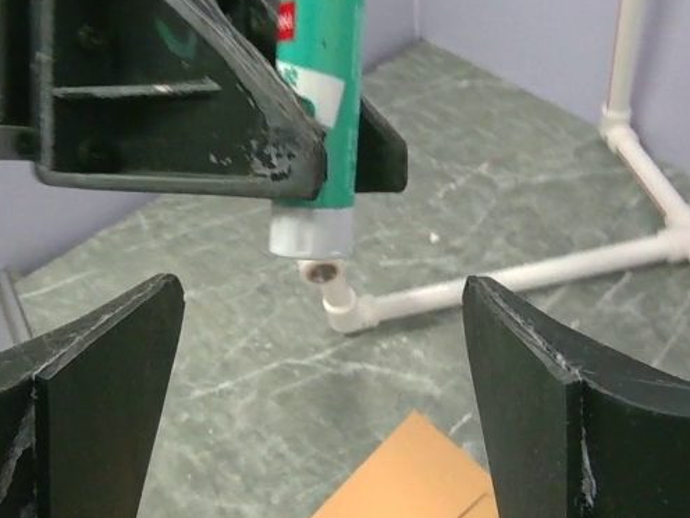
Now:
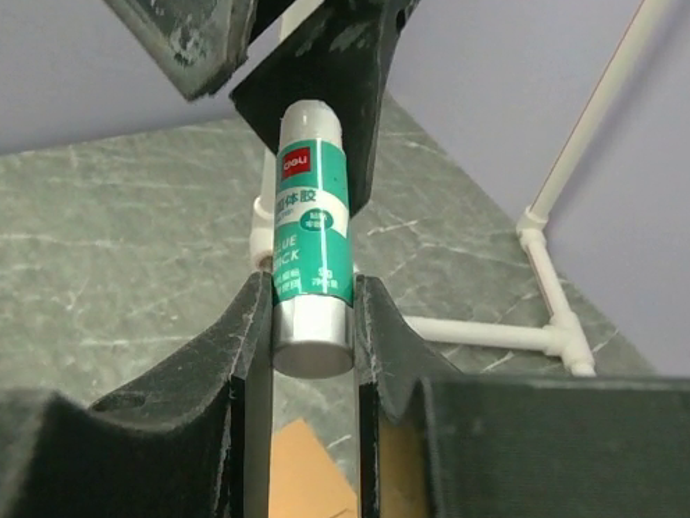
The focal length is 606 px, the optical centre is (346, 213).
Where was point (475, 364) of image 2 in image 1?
[589, 297]
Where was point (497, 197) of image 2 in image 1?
[570, 105]
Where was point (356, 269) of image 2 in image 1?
[436, 236]
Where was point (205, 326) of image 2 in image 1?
[299, 345]
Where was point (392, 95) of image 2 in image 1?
[429, 39]
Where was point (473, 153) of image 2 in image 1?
[529, 68]
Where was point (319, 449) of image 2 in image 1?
[440, 437]
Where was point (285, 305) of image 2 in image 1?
moved
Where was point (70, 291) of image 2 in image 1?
hidden
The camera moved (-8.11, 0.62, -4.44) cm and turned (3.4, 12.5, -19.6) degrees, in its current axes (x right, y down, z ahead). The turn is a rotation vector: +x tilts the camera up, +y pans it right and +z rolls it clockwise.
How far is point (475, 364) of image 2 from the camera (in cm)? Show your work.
In image 1: (589, 297)
Lens distortion: small
Corrected for the turn = (589, 297) rotated by (-3.4, -12.5, 19.6) degrees = (405, 380)
Disparity in x = 405 - 475 = -70 px
Pixels from centre = 405 - 346 = 59 px
Depth = (focal length · move right - pixels from centre · move ahead) / disparity = (606 · (-8.11) - 59 · (-4.44)) / (-70) = (-4914.66 - (-261.96)) / (-70) = -4652.7 / (-70) = 66.5 cm
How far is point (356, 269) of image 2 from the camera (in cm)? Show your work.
In image 1: (436, 236)
Lens distortion: small
Corrected for the turn = (436, 236) rotated by (-3.4, -12.5, 19.6) degrees = (287, 278)
Disparity in x = 287 - 356 = -69 px
Pixels from centre = 287 - 346 = -59 px
Depth = (focal length · move right - pixels from centre · move ahead) / disparity = (606 · (-8.11) - (-59) · (-4.44)) / (-69) = (-4914.66 - 261.96) / (-69) = -5176.62 / (-69) = 75.0 cm
